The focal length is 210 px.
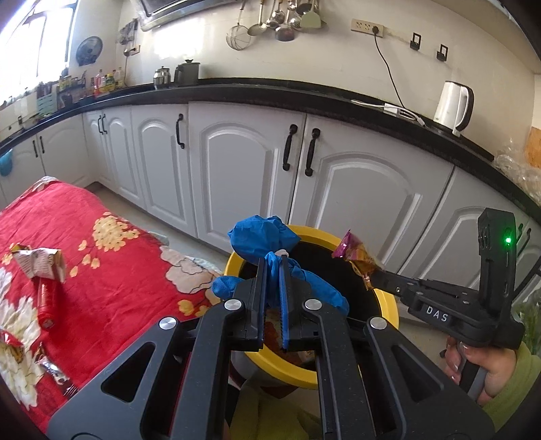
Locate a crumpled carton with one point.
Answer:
(39, 262)

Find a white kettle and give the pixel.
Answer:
(453, 105)

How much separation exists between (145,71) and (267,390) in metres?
2.041

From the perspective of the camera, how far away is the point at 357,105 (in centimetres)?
37.7

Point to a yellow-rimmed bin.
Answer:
[389, 301]

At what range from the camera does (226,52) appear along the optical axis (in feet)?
3.046

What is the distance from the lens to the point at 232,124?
55.3 centimetres

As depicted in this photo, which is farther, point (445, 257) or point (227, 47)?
point (227, 47)

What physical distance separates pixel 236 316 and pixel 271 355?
0.474 feet

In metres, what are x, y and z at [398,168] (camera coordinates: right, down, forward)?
(0.308, -0.113, 0.423)

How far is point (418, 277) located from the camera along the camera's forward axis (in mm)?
534

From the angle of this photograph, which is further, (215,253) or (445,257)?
(215,253)

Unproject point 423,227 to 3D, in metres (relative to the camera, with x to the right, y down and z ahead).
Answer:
(0.419, 0.033, 0.458)

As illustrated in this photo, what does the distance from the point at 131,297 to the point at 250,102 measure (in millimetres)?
505

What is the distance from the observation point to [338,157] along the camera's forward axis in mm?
479

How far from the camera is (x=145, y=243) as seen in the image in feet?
0.774

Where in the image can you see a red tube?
(46, 305)

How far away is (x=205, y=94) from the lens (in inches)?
20.35

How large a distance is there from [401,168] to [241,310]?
1.628ft

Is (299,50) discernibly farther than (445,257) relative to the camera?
Yes

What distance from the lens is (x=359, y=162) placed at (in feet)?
1.518

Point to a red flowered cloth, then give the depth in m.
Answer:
(112, 271), 0.194 m
